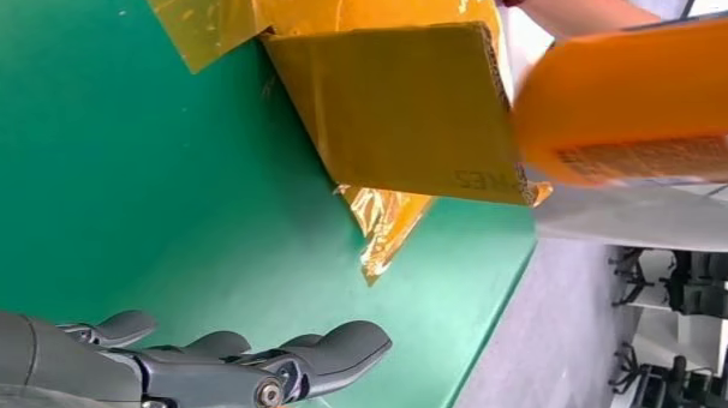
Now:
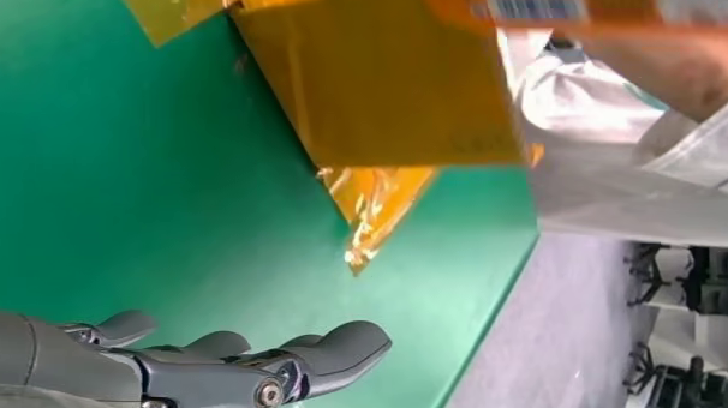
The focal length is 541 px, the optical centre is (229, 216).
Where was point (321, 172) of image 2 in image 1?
[340, 187]
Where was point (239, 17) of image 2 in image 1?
[270, 43]
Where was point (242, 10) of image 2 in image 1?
[272, 36]
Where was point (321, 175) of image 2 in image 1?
[340, 190]
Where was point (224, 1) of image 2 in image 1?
[255, 28]
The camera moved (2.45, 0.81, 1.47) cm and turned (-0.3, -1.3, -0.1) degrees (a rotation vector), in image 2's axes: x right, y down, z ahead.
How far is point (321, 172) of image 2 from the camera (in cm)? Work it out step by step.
Same point in image 1: (340, 187)
Lens distortion: small
Corrected for the turn = (340, 187) rotated by (0.3, 1.3, 0.1) degrees = (353, 184)
Parallax in x = 353 − 321 = 32 px
Pixels from centre = 353 − 229 = 124 px
Depth = (focal length × move right − pixels from centre × move ahead) / parallax = (541 × 2.45 − 124 × 1.47) / 32 = (1325.45 − 182.28) / 32 = 1143.17 / 32 = 35.7 cm
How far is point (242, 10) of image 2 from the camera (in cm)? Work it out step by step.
Same point in image 1: (272, 36)
Lens distortion: small
Corrected for the turn = (272, 36) rotated by (0.3, 1.3, 0.1) degrees = (285, 33)
Parallax in x = 285 − 242 = 43 px
Pixels from centre = 285 − 229 = 56 px
Depth = (focal length × move right − pixels from centre × move ahead) / parallax = (541 × 2.45 − 56 × 1.47) / 43 = (1325.45 − 82.32) / 43 = 1243.13 / 43 = 28.9 cm
